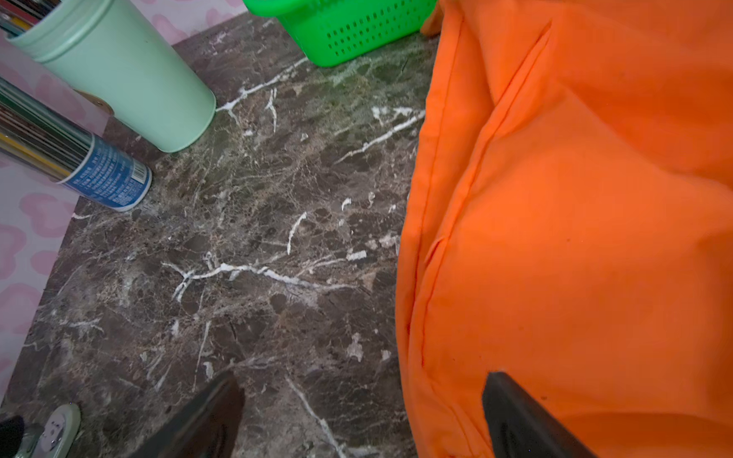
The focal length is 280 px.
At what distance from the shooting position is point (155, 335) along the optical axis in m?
0.277

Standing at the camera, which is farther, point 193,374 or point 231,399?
point 193,374

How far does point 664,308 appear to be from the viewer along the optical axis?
0.155m

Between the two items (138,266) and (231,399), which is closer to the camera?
(231,399)

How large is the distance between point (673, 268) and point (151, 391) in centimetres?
39.7

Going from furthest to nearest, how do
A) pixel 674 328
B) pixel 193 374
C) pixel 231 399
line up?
pixel 193 374, pixel 674 328, pixel 231 399

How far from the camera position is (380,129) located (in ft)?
0.934

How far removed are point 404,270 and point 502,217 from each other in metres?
0.076

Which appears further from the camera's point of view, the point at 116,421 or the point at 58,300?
the point at 58,300

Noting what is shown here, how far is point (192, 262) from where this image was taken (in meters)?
0.296

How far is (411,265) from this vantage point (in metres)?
0.210

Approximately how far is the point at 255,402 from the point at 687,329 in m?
0.278

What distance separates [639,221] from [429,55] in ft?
0.780

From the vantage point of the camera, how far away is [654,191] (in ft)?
0.542

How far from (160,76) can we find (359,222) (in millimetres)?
285

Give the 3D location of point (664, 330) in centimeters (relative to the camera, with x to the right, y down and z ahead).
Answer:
(16.0, 5.1, 15.2)

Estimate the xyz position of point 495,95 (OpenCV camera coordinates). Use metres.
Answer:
(0.095, -0.092, 0.206)

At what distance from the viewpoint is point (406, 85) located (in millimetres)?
295

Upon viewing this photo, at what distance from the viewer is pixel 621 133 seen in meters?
0.193

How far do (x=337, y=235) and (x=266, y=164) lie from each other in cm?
12.7

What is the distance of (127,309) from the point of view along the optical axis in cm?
30.0

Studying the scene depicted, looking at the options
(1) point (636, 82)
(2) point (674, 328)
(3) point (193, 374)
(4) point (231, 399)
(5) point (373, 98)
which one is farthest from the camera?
(5) point (373, 98)

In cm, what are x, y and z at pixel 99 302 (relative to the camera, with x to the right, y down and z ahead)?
(-30.2, 7.7, 31.7)
